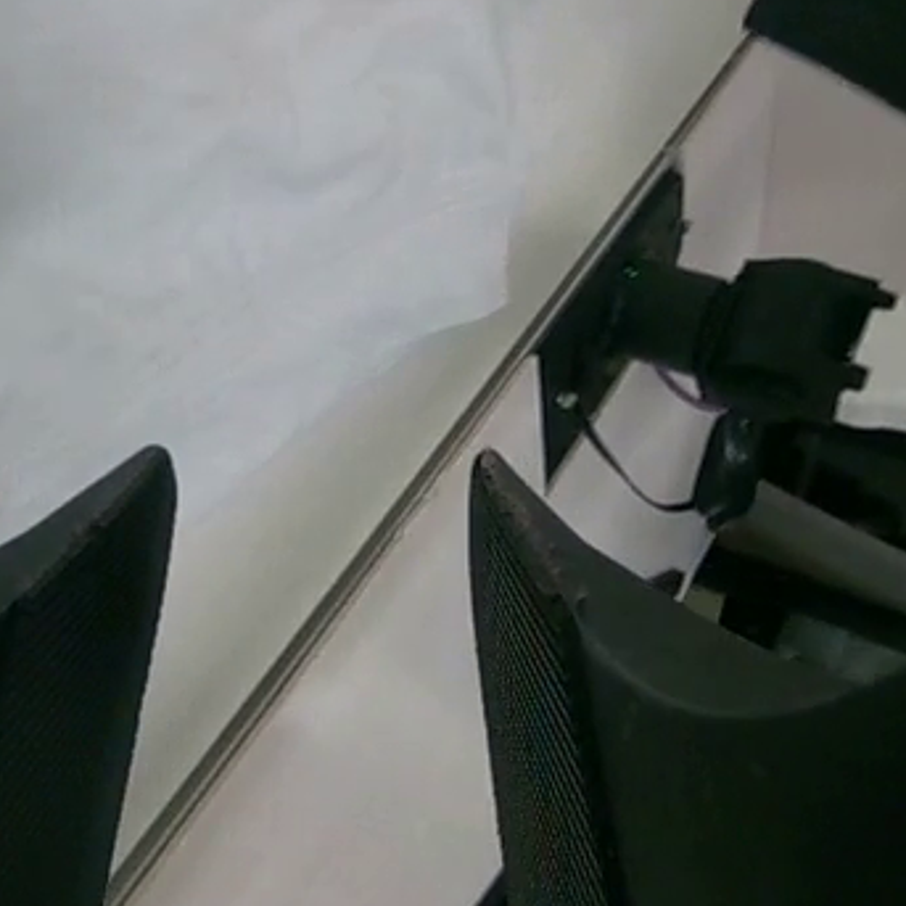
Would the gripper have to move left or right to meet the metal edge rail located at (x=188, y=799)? left
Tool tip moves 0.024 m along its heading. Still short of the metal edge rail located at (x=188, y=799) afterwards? yep
